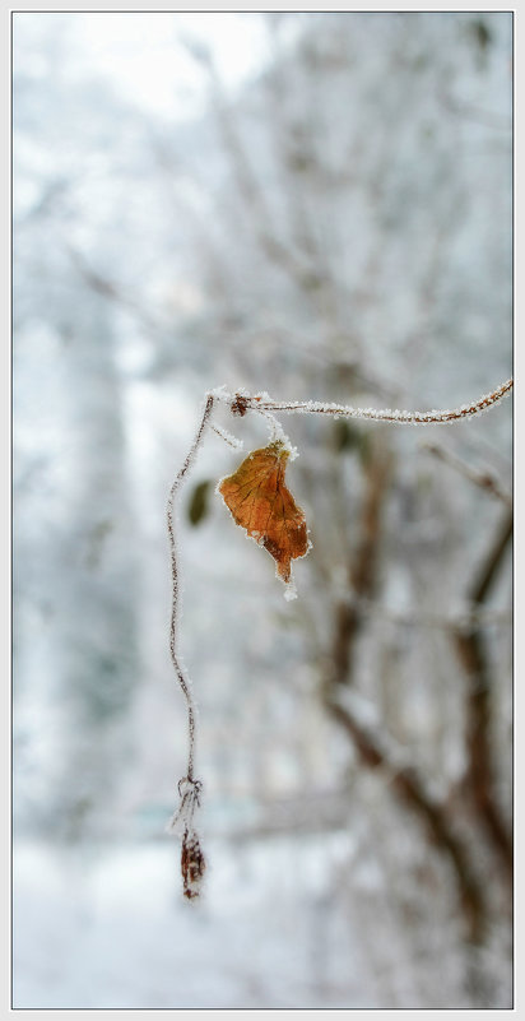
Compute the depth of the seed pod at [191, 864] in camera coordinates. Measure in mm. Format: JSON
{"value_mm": 300}
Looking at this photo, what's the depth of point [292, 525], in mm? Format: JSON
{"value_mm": 302}
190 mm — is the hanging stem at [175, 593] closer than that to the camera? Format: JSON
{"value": false}
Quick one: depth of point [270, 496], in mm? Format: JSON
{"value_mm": 303}
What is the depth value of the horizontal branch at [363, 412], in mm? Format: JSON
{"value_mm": 300}
